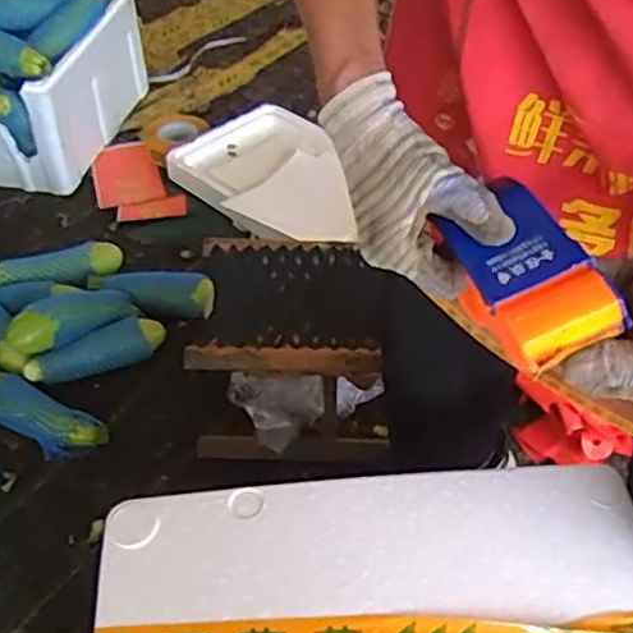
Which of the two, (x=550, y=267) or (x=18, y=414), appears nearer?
(x=550, y=267)

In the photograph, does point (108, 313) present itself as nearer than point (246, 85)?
Yes

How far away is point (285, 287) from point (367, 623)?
1.774 feet

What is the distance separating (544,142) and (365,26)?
172 mm

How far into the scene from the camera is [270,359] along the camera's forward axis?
935 mm

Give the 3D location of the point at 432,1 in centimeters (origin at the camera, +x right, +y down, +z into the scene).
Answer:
(8.5, -23.0, 55.6)

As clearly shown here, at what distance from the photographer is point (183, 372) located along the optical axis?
118.5cm

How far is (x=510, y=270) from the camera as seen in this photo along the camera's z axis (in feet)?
1.372

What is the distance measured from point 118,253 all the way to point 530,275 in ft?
3.376

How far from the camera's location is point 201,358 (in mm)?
923

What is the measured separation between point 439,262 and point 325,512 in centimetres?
28.1

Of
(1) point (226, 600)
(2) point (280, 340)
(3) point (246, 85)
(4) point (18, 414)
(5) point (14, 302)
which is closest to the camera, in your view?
(1) point (226, 600)

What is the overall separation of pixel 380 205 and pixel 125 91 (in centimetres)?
131.9

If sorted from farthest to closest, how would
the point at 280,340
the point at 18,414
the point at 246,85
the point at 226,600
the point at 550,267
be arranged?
the point at 246,85 > the point at 18,414 > the point at 280,340 > the point at 226,600 > the point at 550,267

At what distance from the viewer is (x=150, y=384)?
116.9cm

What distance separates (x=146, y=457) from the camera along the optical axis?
1.075 m

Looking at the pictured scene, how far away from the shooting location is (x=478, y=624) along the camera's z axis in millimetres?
577

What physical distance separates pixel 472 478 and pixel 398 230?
0.307 metres

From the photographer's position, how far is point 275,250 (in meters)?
1.071

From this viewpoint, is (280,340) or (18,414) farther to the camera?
(18,414)

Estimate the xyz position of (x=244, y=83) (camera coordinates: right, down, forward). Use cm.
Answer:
(-16.3, -52.8, 172.4)

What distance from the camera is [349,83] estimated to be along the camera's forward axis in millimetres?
448

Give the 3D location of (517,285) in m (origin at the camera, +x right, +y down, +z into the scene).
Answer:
(0.110, -0.017, 0.413)
